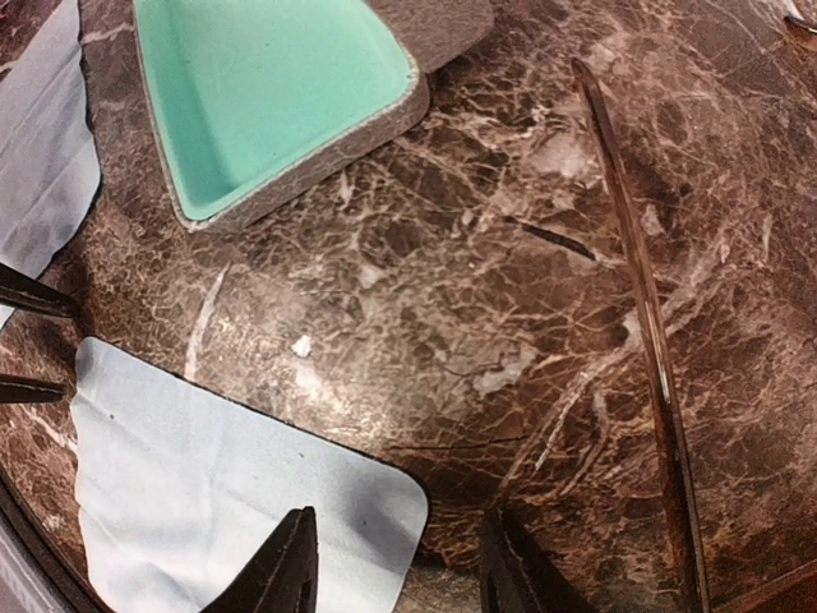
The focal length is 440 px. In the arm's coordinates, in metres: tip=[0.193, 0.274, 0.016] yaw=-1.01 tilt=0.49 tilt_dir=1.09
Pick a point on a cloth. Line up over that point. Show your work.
Cloth: at (188, 478)
Going straight down, the gripper lands at: (406, 515)
Gap right in the picture ≈ -0.070 m
Gap up in the picture ≈ -0.002 m
Picture right, in the arm's axes = (cos(yaw), sin(yaw)) = (cos(-1.01), sin(-1.01)) = (0.532, -0.847)
Picture up, in the arm's axes = (-sin(yaw), cos(yaw)) = (0.847, 0.532)
Move = gap right · picture right + gap up · picture up = -0.070 · (0.532, -0.847) + (-0.002) · (0.847, 0.532) = (-0.039, 0.058) m
New position = tip + move = (0.193, 0.274) + (-0.039, 0.058) = (0.154, 0.332) m
Length of the move = √((-0.039)² + 0.058²) = 0.070 m
Lined up to begin with (within 0.02 m)? 0.070 ≥ 0.02, so no
